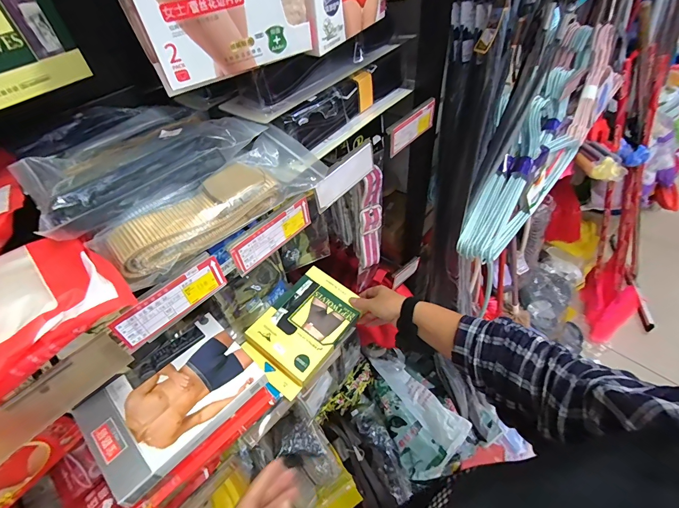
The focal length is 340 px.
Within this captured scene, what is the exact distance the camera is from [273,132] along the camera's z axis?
0.367 meters

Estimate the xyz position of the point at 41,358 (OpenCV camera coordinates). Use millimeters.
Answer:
(-211, 74, 240)

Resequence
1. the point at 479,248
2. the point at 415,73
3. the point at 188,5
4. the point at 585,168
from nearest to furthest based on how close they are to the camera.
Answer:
the point at 188,5, the point at 415,73, the point at 479,248, the point at 585,168

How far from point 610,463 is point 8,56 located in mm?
577

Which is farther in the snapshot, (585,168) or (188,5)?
(585,168)

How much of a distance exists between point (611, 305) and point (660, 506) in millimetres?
1614

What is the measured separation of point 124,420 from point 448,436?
81.2cm

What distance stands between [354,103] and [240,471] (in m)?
0.947

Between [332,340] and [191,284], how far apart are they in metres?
0.321

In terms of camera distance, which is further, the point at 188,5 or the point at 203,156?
the point at 203,156

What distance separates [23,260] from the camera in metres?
0.291

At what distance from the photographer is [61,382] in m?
0.394

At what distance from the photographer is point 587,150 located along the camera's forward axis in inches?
41.74

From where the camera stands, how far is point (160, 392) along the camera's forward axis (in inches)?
17.35

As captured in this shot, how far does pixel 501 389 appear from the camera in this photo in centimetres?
40.0

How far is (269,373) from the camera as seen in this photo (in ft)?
1.824

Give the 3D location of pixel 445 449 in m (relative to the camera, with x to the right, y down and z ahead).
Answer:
(0.289, 0.533, 0.924)

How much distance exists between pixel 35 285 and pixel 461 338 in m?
0.446

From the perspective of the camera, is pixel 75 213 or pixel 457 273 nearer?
pixel 75 213

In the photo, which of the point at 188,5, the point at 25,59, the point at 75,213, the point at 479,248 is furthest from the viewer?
the point at 479,248

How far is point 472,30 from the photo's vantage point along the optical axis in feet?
1.516

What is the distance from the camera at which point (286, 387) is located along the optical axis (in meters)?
0.546

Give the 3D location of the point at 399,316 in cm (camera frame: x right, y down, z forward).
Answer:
(9.5, 10.0, 53.6)
